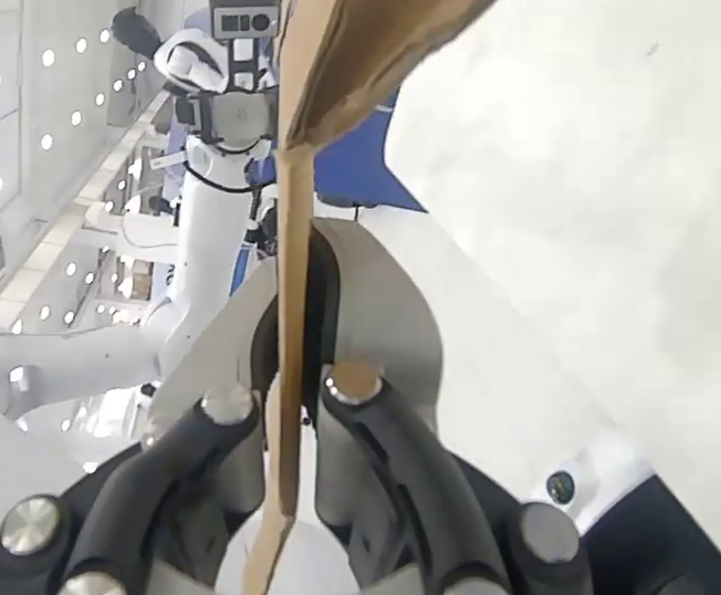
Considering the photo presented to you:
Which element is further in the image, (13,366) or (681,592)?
(681,592)

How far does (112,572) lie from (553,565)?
5.3 cm

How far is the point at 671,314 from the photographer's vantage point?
32.5 centimetres

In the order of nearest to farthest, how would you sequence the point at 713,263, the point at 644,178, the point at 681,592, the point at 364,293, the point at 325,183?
the point at 364,293 → the point at 713,263 → the point at 644,178 → the point at 681,592 → the point at 325,183

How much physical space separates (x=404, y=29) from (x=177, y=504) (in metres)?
0.079

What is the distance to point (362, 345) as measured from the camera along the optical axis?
9.9 centimetres

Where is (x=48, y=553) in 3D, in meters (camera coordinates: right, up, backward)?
(-0.040, -0.034, -0.065)

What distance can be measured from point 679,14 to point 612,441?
60.4 cm

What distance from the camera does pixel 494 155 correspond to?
1.701ft

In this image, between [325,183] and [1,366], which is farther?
[325,183]

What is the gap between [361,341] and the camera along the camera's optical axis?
9.9cm

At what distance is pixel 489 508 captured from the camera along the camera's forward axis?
0.261 ft

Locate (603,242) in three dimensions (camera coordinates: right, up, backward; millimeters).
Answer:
(163, 39, -380)

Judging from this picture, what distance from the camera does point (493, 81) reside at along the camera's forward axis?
0.539 m

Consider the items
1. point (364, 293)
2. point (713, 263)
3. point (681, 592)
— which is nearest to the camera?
point (364, 293)

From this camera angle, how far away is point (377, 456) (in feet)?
0.260

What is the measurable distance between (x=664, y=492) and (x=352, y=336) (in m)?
0.752

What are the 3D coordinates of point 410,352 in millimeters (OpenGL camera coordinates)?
(10, -9, -99)

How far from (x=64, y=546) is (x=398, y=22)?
0.091 metres

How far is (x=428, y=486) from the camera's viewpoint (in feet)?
0.244

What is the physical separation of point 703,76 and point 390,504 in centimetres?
34.9

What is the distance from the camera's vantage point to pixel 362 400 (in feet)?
0.279

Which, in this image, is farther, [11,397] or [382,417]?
[11,397]
